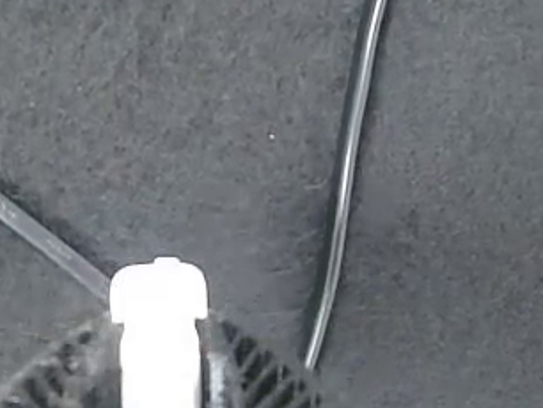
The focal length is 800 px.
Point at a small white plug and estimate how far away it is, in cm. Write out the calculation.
Pixel: (158, 360)
Edge pixels: (121, 371), (199, 363)
Apparent size = sqrt((199 - 121)**2 + (371 - 363)**2) = 78 px
Physical size ~ 1.1 cm
Depth = focal length * physical size / apparent size = 800 * 1.1 / 78 = 11.3 cm
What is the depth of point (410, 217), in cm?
17.4
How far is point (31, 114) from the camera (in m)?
0.167
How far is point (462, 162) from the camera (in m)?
0.174
